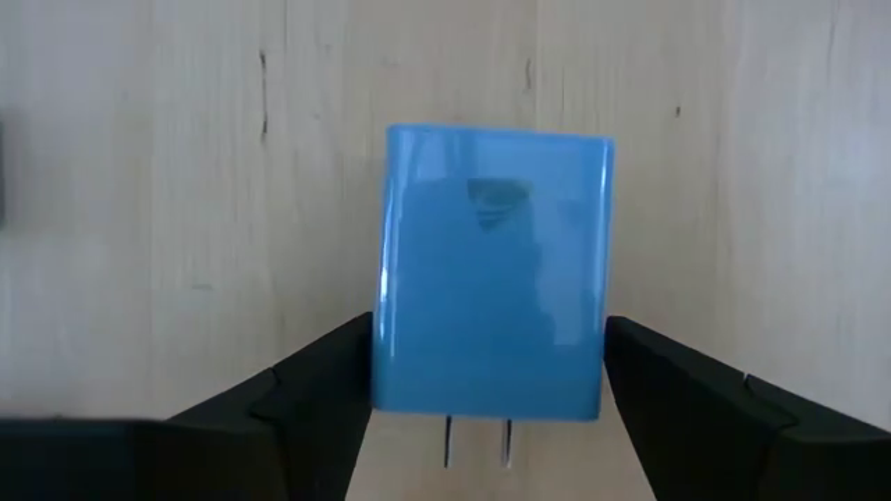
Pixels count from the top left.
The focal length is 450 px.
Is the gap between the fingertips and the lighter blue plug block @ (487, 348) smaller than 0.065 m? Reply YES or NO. YES
